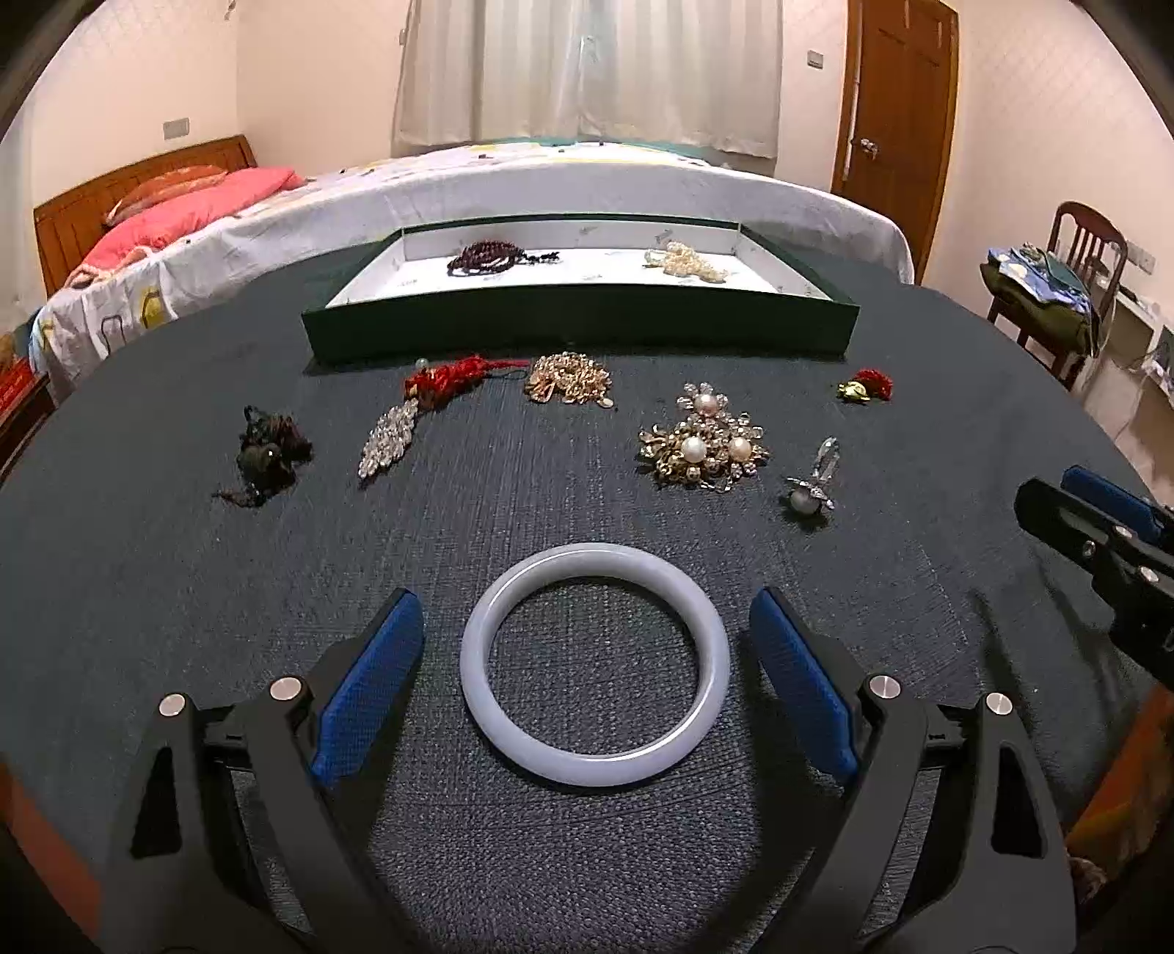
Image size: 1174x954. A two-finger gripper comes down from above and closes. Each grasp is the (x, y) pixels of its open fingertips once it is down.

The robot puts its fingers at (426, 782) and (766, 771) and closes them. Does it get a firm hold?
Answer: No

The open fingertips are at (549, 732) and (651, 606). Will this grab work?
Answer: No

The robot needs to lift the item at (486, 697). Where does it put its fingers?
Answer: [[431, 638], [762, 667]]

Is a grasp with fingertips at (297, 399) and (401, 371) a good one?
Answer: No

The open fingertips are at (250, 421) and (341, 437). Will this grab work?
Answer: No

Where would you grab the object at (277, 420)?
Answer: [[231, 495], [299, 418]]

